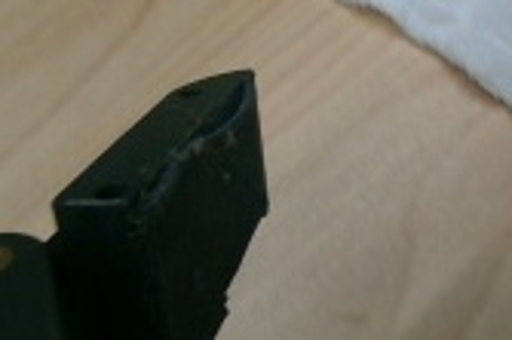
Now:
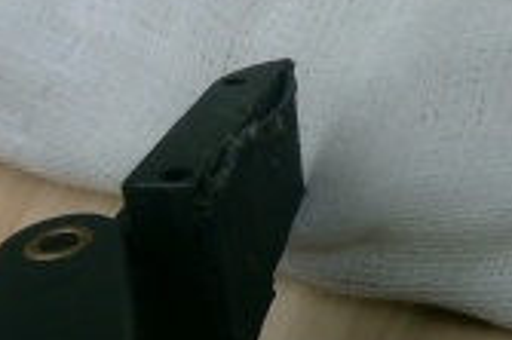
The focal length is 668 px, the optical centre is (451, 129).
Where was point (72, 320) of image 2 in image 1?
on the gripper
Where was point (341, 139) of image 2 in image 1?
moved
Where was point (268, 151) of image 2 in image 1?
on the gripper
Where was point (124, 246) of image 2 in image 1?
on the gripper
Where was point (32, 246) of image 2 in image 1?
on the gripper
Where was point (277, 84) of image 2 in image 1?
on the gripper
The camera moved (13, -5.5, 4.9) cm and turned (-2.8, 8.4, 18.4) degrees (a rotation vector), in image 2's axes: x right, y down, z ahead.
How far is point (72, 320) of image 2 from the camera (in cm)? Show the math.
Same point in image 1: it moves with the camera, so can't triangulate
Depth ≈ 5.6 cm
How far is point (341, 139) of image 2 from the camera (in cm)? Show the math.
Same point in image 1: it moved, so can't triangulate
Depth ≈ 10.2 cm
